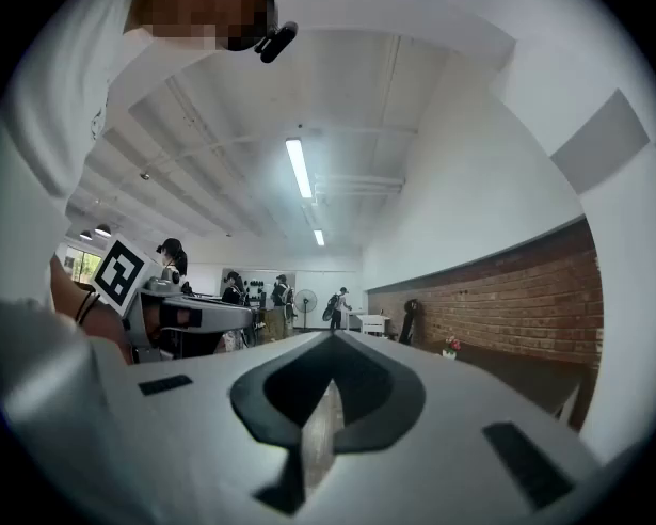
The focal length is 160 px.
Point to the flowers, then give the depth in metres. -> (450, 346), 0.79m
